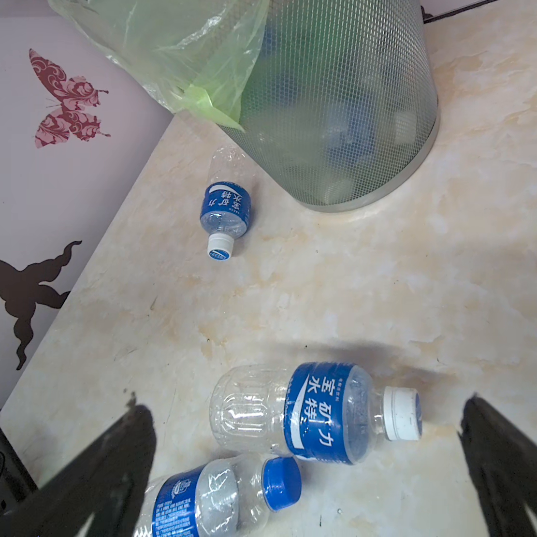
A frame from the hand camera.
If the white cap at (402, 399) and the bottle at (315, 413) swapped places, would the white cap at (402, 399) end up farther left in the picture? -> yes
To put the bottle at (315, 413) on the opposite side of the white cap at (402, 399) in the camera's view, should it be moved right or left? -> right
From a fixed spot the same distance from both, which of the bottle at (315, 413) or the white cap at (402, 399) would need more zoom to fill the frame? -> the white cap
If the white cap at (402, 399) and the bottle at (315, 413) were each packed in a box cut exactly to size, which box would the white cap at (402, 399) go into, the smaller box or the bigger box? -> the smaller box
